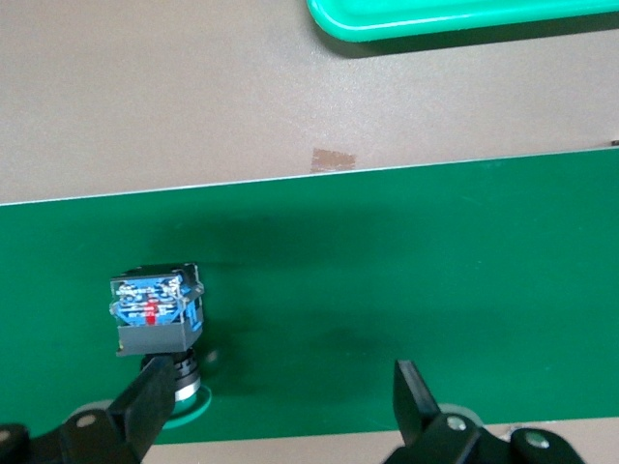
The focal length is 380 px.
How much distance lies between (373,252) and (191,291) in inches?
3.69

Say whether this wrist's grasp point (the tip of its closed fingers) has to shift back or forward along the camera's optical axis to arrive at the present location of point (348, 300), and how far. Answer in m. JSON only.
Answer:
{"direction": "forward", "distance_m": 0.036}

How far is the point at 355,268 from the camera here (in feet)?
0.645

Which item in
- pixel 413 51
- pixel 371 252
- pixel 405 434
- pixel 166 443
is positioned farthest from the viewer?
pixel 413 51

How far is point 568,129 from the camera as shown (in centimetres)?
24.6

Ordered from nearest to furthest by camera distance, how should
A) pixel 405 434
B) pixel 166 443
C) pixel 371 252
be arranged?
pixel 405 434 → pixel 371 252 → pixel 166 443

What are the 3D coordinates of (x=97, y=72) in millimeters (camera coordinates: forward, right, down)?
(250, -145, -108)

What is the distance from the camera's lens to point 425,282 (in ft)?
0.646

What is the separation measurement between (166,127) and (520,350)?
0.259 m

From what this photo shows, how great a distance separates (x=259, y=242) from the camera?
19.5 cm

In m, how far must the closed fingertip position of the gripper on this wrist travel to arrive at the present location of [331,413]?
0.068

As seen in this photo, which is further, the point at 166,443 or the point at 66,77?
the point at 66,77

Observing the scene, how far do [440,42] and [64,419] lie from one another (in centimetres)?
32.7

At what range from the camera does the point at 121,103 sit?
25.3 centimetres

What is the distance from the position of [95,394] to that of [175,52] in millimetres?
219

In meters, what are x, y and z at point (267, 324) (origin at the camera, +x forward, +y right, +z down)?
(0.204, -0.024, 0.049)

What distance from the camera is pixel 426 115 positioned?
248 mm

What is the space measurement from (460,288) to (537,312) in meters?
0.044

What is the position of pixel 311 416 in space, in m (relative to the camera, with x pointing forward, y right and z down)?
(0.213, 0.000, 0.104)

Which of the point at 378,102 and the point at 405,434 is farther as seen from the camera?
the point at 378,102

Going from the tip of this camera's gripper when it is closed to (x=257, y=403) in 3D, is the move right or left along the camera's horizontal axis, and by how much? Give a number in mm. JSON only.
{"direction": "left", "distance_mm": 20}

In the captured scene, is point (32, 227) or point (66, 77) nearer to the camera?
point (32, 227)

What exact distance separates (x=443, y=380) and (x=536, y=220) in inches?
3.89

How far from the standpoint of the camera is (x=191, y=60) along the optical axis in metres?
0.246

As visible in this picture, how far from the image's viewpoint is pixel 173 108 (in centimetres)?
25.2

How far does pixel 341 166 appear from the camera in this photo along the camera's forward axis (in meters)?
0.257

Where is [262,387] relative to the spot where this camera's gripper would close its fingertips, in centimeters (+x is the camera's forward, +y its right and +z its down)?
(4.7, -1.7, 2.7)
